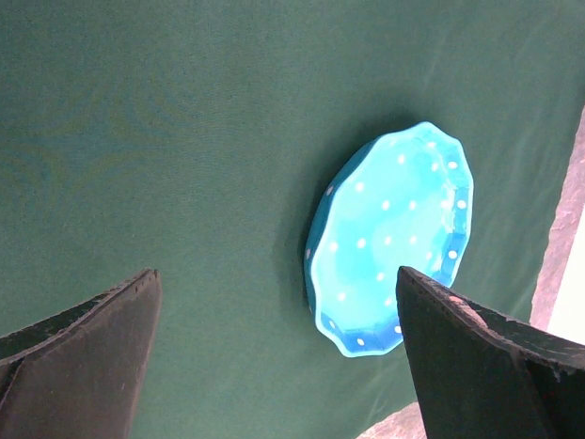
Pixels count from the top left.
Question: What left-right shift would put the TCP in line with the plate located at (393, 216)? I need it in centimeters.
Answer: 9.6 cm to the right

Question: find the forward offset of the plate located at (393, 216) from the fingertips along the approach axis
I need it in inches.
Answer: about 5.5 in

